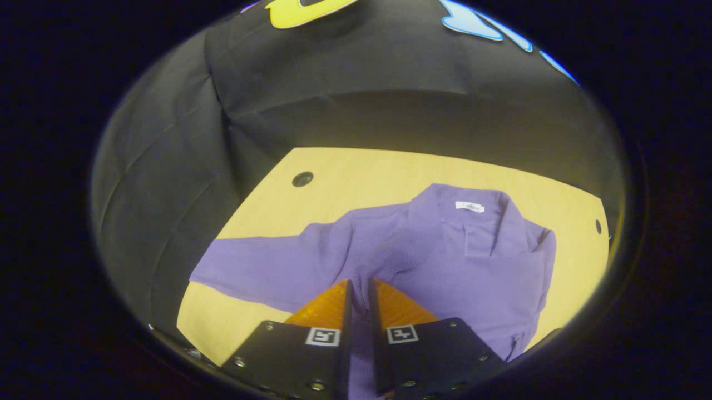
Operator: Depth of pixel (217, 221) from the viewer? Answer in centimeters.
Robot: 72.1 centimeters
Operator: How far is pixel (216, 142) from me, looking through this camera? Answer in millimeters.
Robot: 535 millimeters
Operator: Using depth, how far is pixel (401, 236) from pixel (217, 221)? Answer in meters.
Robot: 0.921 meters
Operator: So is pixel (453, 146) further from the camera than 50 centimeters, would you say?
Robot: nope
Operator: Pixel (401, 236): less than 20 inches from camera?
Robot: yep
